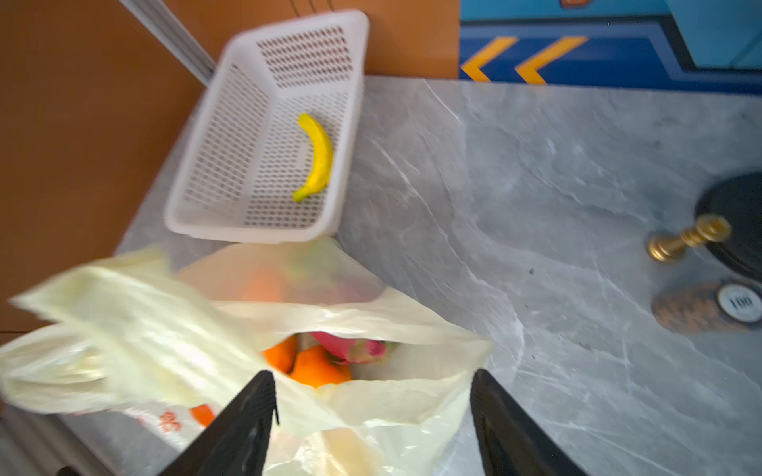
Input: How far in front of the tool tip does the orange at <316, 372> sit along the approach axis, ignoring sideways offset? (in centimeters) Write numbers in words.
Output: Thirteen centimetres
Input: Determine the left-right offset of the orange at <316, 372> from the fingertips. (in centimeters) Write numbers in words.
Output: Left: six centimetres
